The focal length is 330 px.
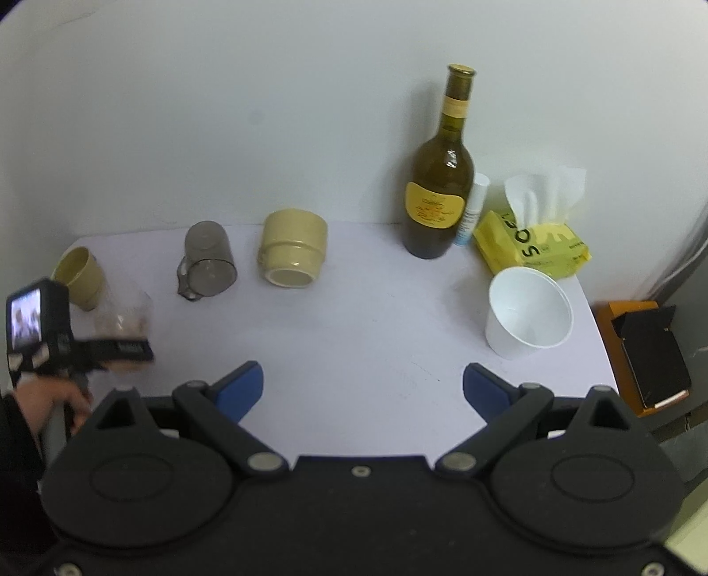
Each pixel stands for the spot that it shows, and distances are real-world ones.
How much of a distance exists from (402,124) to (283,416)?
14.67 inches

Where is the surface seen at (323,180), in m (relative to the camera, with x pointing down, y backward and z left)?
(-0.168, -0.441, 0.055)

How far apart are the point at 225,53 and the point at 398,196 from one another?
31.5 cm

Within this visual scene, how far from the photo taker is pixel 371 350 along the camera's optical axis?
14.79 inches

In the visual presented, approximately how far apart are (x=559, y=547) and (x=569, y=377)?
0.401m

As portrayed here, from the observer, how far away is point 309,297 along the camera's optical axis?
41.8cm

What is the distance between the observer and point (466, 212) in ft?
1.400

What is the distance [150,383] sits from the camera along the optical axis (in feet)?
1.104

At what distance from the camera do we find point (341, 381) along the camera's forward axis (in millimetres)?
353

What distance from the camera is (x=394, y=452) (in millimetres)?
307

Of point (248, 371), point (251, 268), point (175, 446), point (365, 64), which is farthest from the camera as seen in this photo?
point (251, 268)

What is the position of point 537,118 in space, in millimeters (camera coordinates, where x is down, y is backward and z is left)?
(-245, -349, -236)

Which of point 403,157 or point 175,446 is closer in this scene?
point 175,446

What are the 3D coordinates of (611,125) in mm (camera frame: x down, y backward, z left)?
(-262, -335, -374)

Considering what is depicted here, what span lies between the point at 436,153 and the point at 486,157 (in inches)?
4.28

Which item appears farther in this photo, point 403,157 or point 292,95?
point 403,157

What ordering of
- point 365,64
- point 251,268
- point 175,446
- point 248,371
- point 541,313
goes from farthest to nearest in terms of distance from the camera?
1. point 251,268
2. point 541,313
3. point 365,64
4. point 248,371
5. point 175,446

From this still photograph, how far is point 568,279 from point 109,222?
2.605 ft

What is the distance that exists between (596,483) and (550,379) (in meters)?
0.368

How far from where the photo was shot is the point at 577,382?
0.349m

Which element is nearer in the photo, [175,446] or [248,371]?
[175,446]

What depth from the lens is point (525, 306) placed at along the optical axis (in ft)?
1.260

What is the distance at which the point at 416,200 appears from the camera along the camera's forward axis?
0.385m
